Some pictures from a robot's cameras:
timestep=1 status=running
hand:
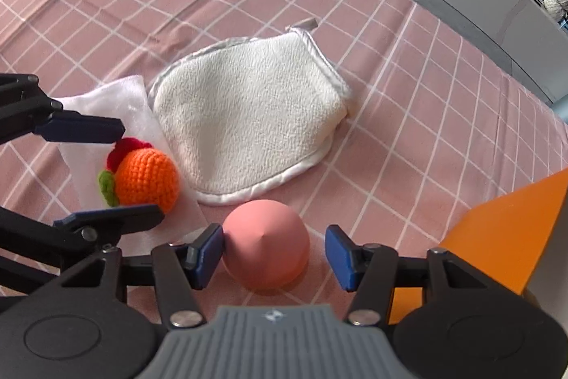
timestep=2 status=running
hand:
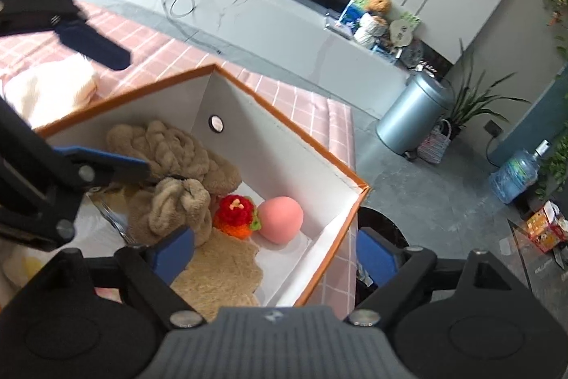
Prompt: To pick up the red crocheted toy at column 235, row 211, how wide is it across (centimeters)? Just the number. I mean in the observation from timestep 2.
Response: 3.8

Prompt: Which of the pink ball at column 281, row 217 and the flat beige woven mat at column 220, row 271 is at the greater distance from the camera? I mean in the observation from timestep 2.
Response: pink ball

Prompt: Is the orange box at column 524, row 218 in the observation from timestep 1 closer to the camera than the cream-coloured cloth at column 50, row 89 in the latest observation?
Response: yes

